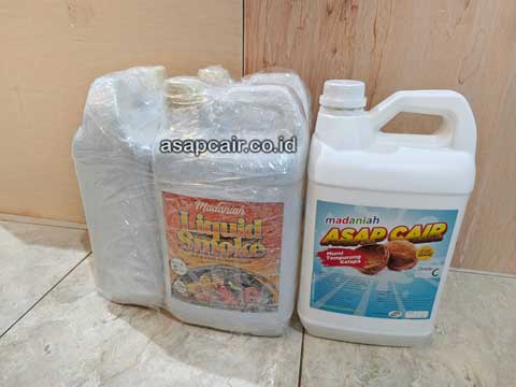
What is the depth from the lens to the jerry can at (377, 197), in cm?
42.3
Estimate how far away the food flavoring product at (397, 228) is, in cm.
42.3
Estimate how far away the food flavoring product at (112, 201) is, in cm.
53.0
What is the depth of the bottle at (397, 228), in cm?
42.3
